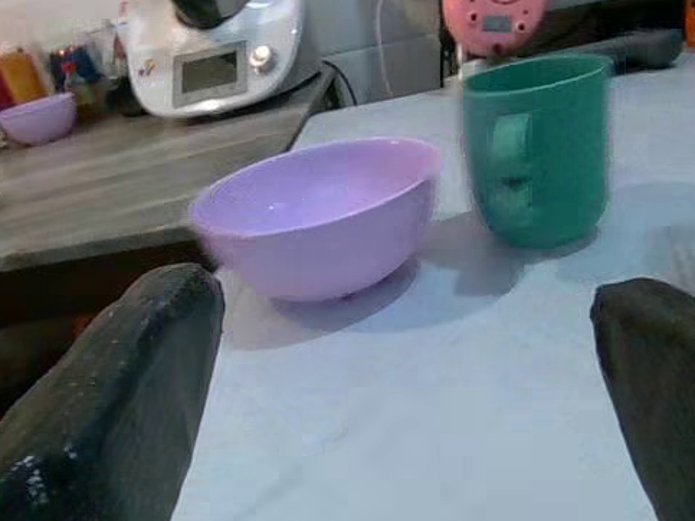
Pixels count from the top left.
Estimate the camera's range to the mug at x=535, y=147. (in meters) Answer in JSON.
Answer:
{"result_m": 0.284}
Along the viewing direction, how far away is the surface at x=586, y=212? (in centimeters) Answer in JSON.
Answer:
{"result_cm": 30.8}
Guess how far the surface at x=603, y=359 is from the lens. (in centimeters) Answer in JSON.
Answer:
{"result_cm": 9.9}
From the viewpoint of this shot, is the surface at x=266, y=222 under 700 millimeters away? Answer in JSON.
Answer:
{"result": true}
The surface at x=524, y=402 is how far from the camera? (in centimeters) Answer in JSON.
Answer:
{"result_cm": 22.8}
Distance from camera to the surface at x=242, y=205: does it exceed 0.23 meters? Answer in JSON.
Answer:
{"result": true}
